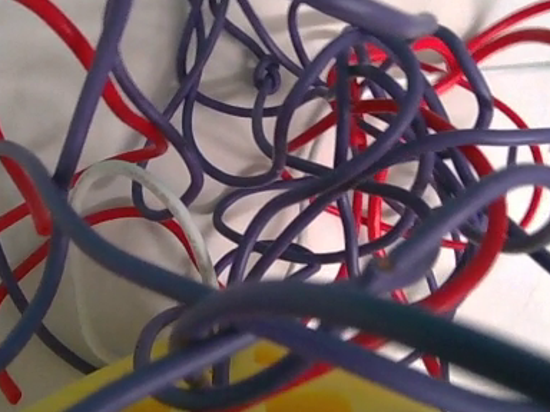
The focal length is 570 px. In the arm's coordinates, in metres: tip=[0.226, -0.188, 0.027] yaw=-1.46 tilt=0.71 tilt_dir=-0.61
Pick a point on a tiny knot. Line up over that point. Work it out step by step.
Tiny knot: at (265, 79)
Spot straight below the gripper: (189, 342)
Gap right in the image ≈ 0.016 m
Gap up in the image ≈ 0.050 m
Image right, in the arm's axes = (cos(yaw), sin(yaw)) = (cos(-1.46), sin(-1.46)) = (0.111, -0.994)
Image up, in the arm's axes = (-sin(yaw), cos(yaw)) = (0.994, 0.111)
Move = gap right × image right + gap up × image up = 0.016 × (0.111, -0.994) + 0.050 × (0.994, 0.111) = (0.051, -0.010) m
New position = tip + move = (0.226, -0.188) + (0.051, -0.010) = (0.277, -0.198) m
Length of the move = √(0.051² + (-0.010)²) = 0.052 m
Lined up already (within 0.02 m)? 0.052 ≥ 0.02, so no
